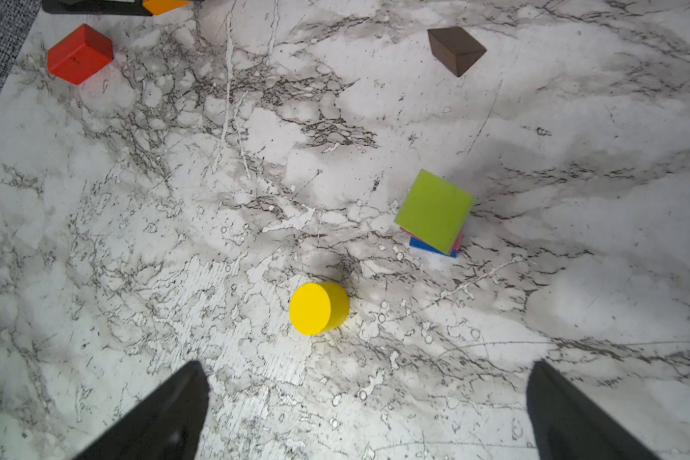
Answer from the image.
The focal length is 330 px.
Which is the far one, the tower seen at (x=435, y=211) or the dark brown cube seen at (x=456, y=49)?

The dark brown cube

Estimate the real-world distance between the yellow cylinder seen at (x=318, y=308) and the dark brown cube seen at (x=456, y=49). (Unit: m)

0.181 m

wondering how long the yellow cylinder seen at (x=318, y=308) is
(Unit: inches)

1.6 in

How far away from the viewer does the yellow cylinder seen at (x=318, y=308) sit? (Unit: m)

0.205 m

